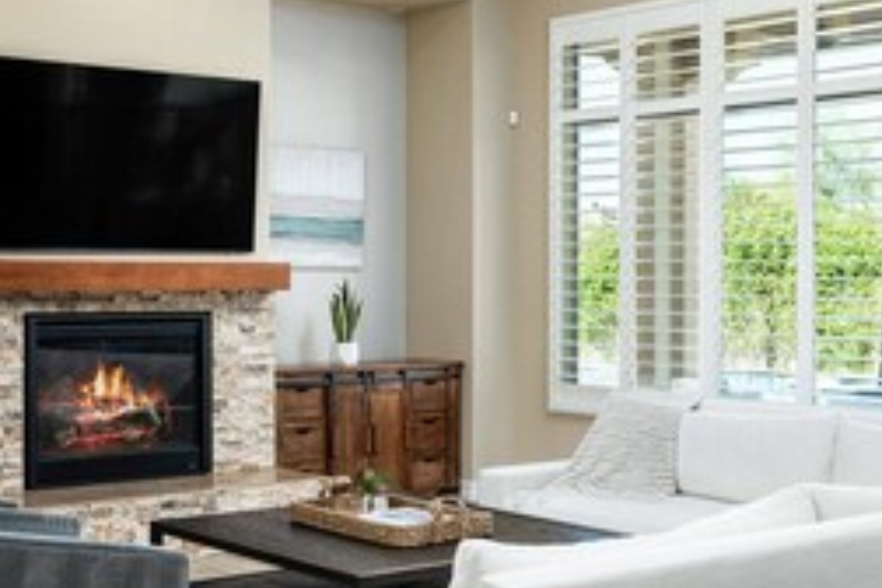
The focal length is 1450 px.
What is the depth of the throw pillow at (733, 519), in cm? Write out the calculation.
Opposite edges: (670, 531), (816, 510)
Real size ≈ 35.1 cm
Size in the image = √((816 - 670)² + (531 - 510)²) = 148 px
Depth = focal length · real size / size in the image = 1450 · 35.1 / 148 = 343.9 cm
